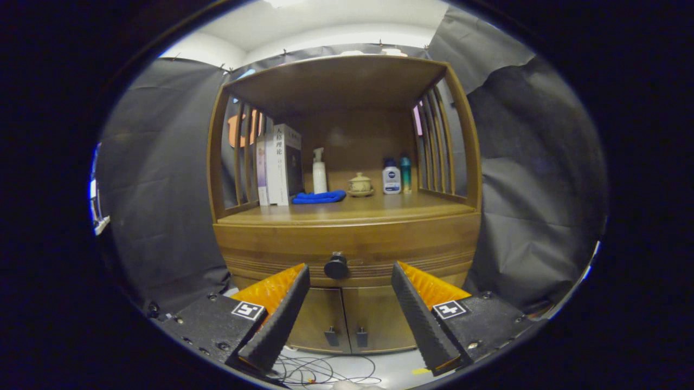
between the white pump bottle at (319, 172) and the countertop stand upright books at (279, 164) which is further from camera The white pump bottle.
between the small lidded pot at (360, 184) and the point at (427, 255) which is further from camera The small lidded pot at (360, 184).
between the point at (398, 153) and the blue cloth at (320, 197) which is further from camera The point at (398, 153).
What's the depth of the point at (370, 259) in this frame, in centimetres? 29.1 cm.
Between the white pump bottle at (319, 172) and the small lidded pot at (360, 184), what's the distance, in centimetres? 15.6 cm.
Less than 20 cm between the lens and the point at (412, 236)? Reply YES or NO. NO.
